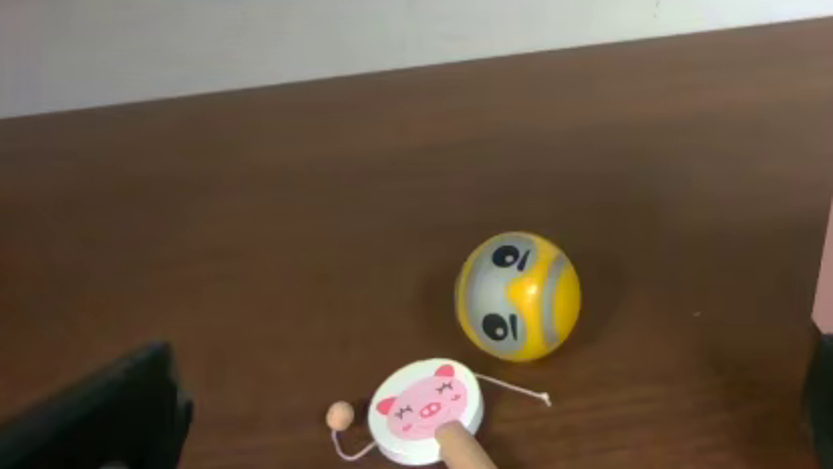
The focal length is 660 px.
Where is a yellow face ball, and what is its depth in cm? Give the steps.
Position in the image: (520, 280)
Edges: (473, 341), (562, 252)
Size in the image = √((562 − 473)² + (341 − 252)²) = 126 px
Actual size ≈ 5.5 cm
Distance = focal length × actual size / size in the image = 660 × 5.5 / 126 = 28.8 cm
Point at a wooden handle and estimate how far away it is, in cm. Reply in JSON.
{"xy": [465, 455], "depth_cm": 25.8}
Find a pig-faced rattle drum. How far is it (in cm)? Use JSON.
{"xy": [425, 409], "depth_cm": 28.1}
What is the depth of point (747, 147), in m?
0.446
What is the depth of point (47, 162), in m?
0.563
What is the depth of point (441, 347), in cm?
32.5
